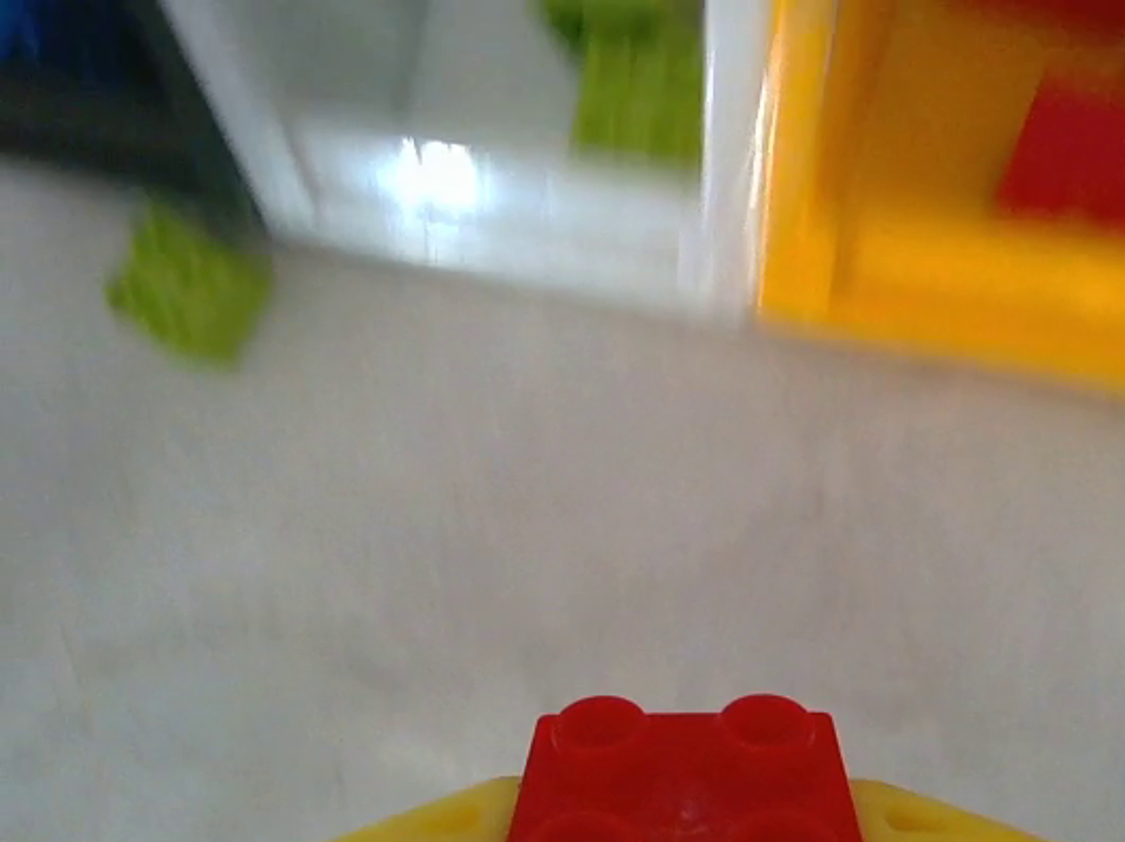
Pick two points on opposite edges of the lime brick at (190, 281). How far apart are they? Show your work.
Physical size ~ 3.2 cm
Edges: (157, 343), (214, 239)
Size in the image = sqrt((214 - 157)**2 + (343 - 239)**2) = 119 px
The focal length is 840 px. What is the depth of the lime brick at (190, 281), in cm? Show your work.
Distance from the camera = focal length * physical size / size in the image = 840 * 3.2 / 119 = 22.6 cm
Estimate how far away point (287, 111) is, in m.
0.182
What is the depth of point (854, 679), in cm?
20.3
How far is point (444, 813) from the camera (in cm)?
8.1
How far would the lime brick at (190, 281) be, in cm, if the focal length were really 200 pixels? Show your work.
Distance from the camera = focal length * physical size / size in the image = 200 * 3.2 / 119 = 5.4 cm
